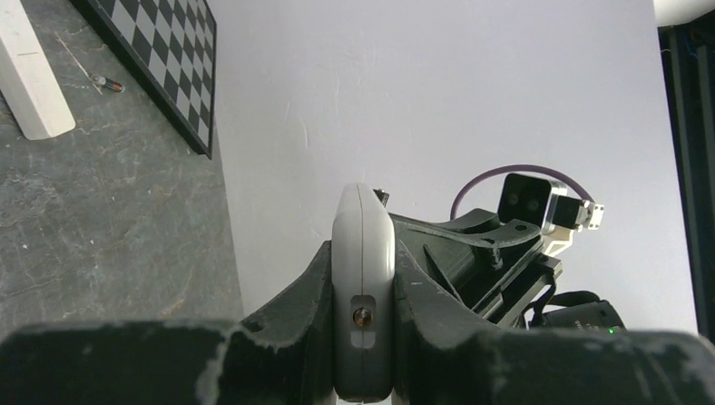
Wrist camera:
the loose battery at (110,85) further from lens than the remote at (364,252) Yes.
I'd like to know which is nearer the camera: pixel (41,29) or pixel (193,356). Pixel (193,356).
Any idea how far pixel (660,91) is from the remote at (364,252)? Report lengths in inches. ~38.0 inches.
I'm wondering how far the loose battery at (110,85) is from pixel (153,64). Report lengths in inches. ~3.4 inches.
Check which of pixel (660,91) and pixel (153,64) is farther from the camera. Pixel (660,91).
